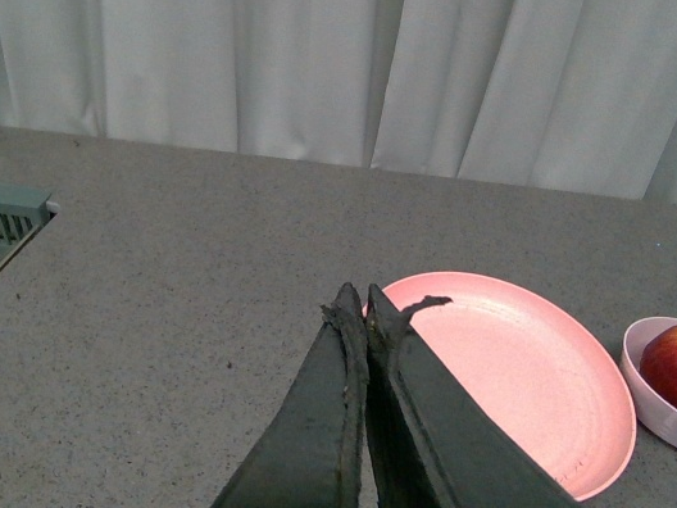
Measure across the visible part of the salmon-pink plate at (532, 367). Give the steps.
True size ≈ 21.4 cm
Edges: (437, 272), (627, 462)
Size in pixels = √((627 - 437)² + (462 - 272)²) = 269 px
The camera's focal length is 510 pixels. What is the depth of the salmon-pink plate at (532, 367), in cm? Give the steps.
Distance from the camera = focal length · true size / size in pixels = 510 · 21.4 / 269 = 40.6 cm
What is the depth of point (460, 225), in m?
0.643
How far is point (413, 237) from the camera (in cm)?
61.3
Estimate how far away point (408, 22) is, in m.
0.628
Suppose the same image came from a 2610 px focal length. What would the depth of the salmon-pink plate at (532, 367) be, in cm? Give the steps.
Distance from the camera = focal length · true size / size in pixels = 2610 · 21.4 / 269 = 207.6 cm
